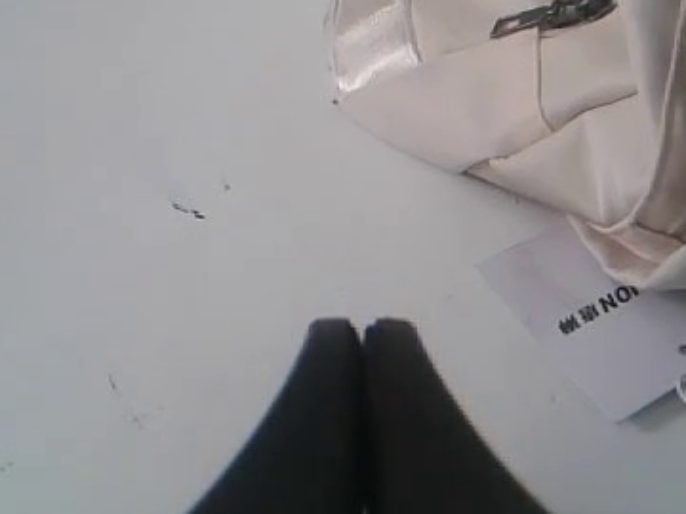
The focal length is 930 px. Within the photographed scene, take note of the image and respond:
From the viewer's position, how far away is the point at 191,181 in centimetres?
34.9

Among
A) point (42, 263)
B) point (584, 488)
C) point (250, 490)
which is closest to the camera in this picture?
point (250, 490)

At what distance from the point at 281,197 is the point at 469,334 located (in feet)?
0.29

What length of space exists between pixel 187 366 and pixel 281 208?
72 mm

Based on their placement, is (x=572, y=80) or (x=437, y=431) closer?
(x=437, y=431)

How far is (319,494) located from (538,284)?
0.24 m

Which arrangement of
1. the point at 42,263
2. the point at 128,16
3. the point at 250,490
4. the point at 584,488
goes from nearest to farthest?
the point at 250,490 → the point at 584,488 → the point at 42,263 → the point at 128,16

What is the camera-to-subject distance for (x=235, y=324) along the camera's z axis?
30.3cm

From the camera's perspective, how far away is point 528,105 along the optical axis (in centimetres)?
29.2

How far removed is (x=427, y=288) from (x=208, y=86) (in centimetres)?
13.9

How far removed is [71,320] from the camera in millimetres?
306

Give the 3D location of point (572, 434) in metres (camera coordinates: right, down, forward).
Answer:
(0.065, 0.049, 0.273)

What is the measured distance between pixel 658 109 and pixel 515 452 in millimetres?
104

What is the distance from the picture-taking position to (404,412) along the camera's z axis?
9.4cm

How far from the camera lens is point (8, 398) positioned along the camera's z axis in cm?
28.6

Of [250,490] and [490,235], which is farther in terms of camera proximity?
[490,235]

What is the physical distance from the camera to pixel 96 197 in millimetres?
345

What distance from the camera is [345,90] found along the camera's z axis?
0.37 metres

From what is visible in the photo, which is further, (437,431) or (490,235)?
(490,235)

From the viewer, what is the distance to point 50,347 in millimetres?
299

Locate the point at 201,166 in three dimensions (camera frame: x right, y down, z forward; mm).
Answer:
(-54, -34, 354)

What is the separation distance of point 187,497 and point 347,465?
7.36 inches

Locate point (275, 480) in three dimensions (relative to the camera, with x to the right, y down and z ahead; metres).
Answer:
(-0.006, 0.019, 0.083)
